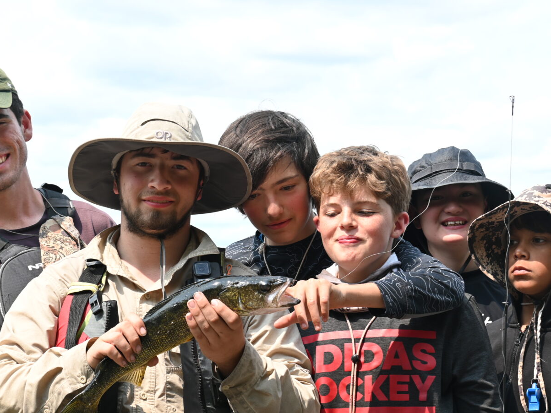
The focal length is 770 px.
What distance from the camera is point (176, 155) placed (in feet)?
16.7

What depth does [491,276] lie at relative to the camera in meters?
5.71

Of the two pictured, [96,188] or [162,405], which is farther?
[96,188]

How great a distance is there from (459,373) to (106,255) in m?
2.33

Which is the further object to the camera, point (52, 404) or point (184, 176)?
point (184, 176)

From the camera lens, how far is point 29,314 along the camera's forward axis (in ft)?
14.8

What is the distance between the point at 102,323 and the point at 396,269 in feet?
6.06

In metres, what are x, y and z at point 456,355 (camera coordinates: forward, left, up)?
(4.81, -1.11, -0.92)

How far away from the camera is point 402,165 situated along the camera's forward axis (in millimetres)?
5319

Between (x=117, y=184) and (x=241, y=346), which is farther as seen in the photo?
(x=117, y=184)

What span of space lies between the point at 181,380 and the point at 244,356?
0.63m

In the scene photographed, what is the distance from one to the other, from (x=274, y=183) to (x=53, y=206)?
2.11 m

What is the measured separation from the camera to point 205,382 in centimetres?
436

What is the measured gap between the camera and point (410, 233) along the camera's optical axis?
645 centimetres

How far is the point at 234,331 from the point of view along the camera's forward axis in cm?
407

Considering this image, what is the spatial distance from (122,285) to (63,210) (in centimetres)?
198

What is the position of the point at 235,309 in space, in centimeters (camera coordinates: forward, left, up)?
(410, 22, -55)

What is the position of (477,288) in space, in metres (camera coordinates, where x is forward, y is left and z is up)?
(6.19, -1.60, -0.65)

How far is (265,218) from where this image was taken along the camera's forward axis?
5.57m

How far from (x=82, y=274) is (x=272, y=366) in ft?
4.39

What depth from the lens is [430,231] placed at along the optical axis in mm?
6205
